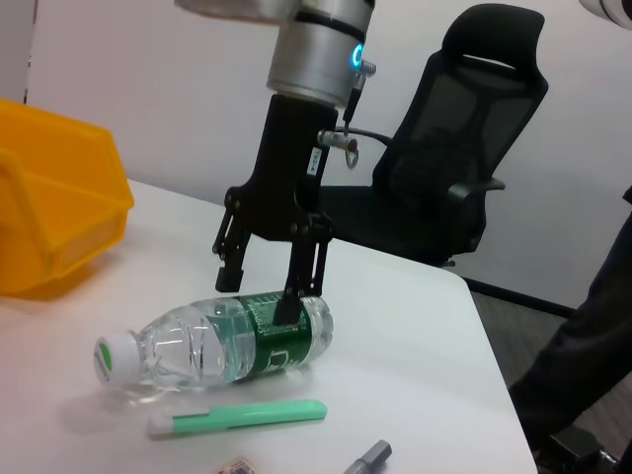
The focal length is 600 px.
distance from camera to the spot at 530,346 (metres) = 2.5
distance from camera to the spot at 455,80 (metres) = 2.2
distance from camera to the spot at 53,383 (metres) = 0.4
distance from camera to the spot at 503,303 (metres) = 2.9
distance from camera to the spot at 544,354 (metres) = 1.4
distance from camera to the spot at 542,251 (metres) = 2.8
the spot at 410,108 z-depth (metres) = 2.3
